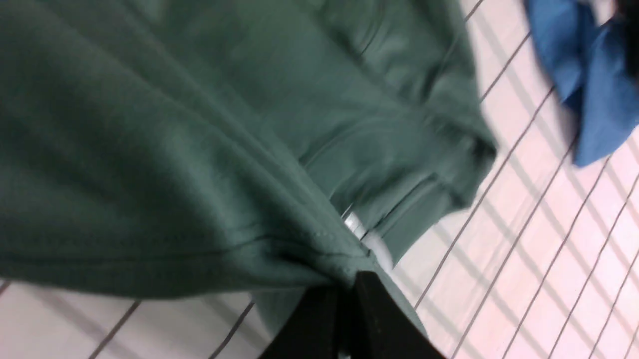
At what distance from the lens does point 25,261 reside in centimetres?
19.1

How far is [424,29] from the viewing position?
31.9cm

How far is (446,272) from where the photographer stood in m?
0.338

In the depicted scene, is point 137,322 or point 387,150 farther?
point 387,150

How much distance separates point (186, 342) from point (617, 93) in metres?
0.423

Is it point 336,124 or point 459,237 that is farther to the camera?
point 459,237

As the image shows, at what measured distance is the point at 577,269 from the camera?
42.9cm

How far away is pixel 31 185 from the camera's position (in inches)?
7.35

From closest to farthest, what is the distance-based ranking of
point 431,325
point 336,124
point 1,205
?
point 1,205 → point 336,124 → point 431,325

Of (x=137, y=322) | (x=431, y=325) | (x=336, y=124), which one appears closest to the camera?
(x=137, y=322)

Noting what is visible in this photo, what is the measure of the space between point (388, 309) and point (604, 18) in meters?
0.440

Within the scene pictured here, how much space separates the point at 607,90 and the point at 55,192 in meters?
0.433

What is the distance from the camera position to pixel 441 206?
32.3cm

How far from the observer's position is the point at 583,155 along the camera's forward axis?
41.3cm

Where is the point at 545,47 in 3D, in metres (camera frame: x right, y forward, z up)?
(0.180, 0.378, 0.117)

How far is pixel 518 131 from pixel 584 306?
0.193 metres

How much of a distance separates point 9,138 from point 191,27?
0.101 meters

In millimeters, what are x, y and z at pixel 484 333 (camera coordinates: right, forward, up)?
(123, 360, -115)

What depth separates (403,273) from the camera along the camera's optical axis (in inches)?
12.42

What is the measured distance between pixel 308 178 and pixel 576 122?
0.957 feet

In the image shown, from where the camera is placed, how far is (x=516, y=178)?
379 millimetres

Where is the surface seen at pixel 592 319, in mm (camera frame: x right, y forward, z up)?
(257, 444, -129)
